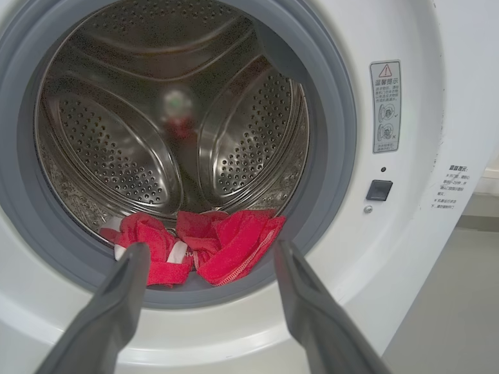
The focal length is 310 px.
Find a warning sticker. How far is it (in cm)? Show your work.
Position in the image: (386, 81)
Edge pixels: (385, 62), (388, 151)
Span in the image = √((388 - 385)² + (151 - 62)²) = 89 px
Real span ≈ 8.1 cm
Distance = focal length × real span / span in the image = 310 × 8.1 / 89 = 28.2 cm
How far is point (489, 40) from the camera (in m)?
0.238
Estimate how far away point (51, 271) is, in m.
0.330
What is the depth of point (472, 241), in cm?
121.6
